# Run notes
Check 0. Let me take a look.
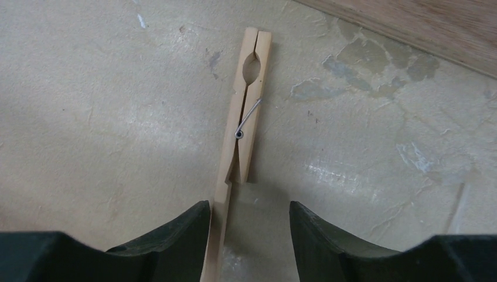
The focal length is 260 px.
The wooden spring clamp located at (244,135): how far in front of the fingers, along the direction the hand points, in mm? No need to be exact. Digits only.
27
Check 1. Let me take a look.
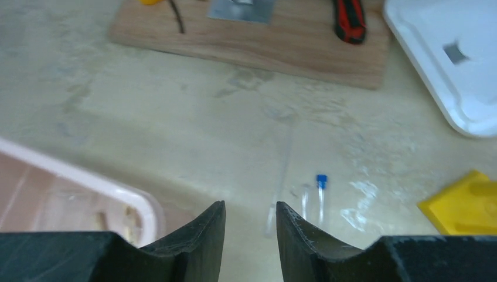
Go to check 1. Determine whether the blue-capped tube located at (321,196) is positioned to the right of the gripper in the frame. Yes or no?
yes
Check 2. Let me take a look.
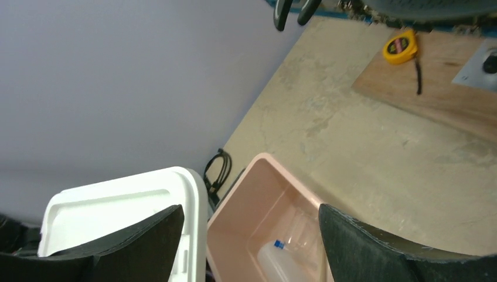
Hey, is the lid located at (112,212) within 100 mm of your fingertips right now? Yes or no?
no
